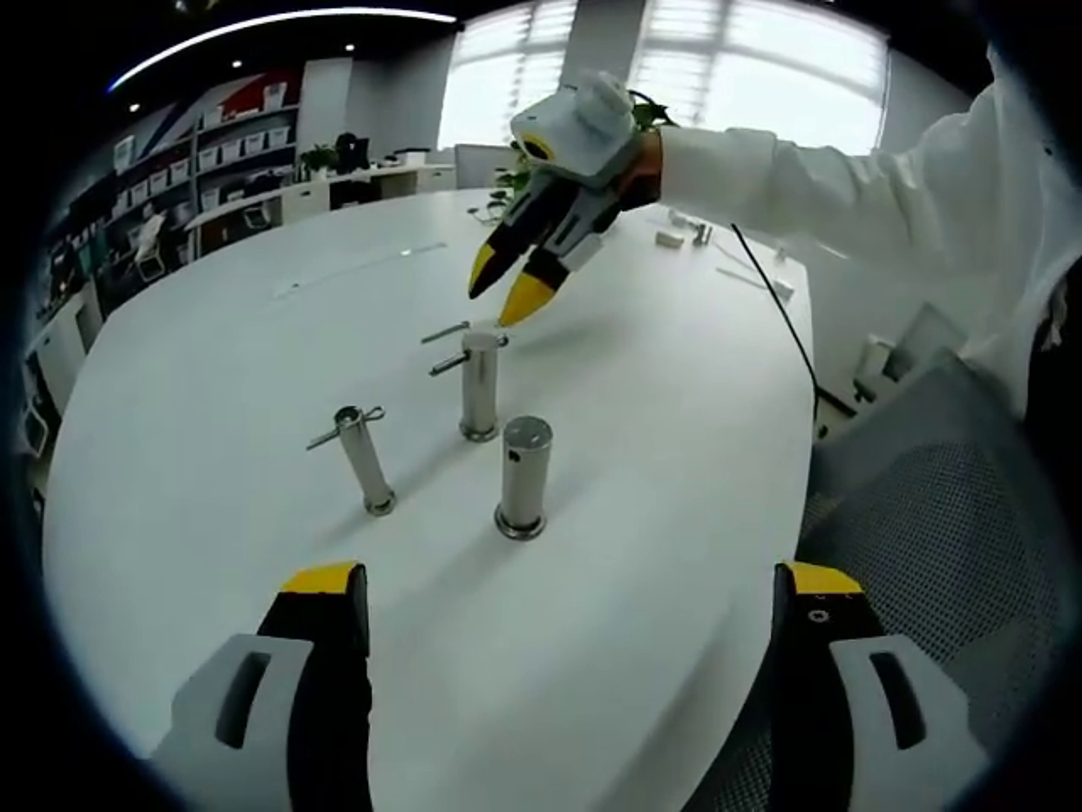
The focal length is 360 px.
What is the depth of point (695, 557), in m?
0.18
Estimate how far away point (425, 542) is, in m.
0.16
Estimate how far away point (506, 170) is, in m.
1.45
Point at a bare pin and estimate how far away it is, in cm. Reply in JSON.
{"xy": [524, 477], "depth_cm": 14.6}
